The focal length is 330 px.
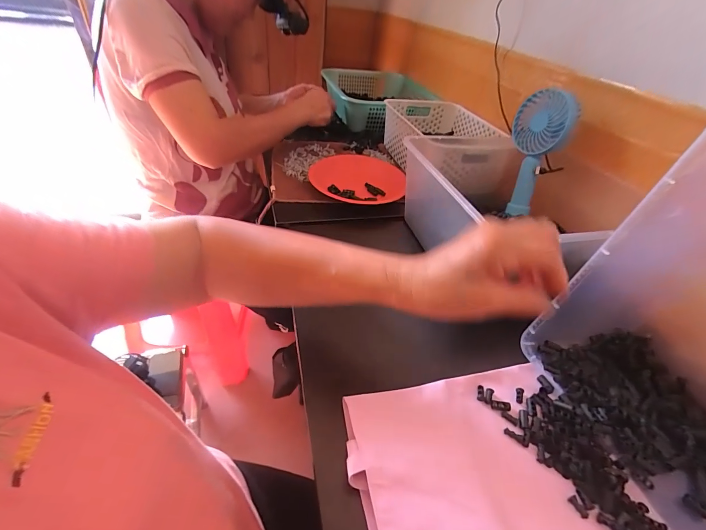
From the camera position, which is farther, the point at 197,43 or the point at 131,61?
the point at 197,43

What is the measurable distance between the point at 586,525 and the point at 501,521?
7.4 cm

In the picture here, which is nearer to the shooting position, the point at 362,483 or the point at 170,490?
the point at 170,490

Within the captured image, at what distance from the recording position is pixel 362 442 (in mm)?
292

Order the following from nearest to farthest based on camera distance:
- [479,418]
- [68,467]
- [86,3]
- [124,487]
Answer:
[68,467]
[124,487]
[479,418]
[86,3]

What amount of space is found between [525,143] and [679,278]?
0.33 metres

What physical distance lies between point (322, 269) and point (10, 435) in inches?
8.45

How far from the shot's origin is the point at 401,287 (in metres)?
0.28

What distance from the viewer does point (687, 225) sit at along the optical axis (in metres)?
0.32

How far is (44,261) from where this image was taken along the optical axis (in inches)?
8.08

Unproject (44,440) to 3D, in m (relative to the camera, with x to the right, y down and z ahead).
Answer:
(-0.168, 0.096, 0.181)

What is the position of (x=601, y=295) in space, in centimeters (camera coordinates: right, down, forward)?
(29.1, 3.5, 38.8)

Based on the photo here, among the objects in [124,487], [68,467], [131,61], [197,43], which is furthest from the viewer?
[197,43]

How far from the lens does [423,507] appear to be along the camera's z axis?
0.26 meters

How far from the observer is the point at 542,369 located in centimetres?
38.1

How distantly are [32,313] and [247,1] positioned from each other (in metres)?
0.71

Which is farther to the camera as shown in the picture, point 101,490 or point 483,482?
point 483,482

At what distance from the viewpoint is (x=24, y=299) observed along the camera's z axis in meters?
0.20

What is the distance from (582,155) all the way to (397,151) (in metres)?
0.39

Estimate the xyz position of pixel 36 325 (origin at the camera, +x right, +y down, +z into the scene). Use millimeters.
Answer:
(-189, 36, 199)

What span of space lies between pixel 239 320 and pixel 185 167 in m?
0.54

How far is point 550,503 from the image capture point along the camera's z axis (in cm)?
28.6

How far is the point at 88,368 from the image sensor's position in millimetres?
225
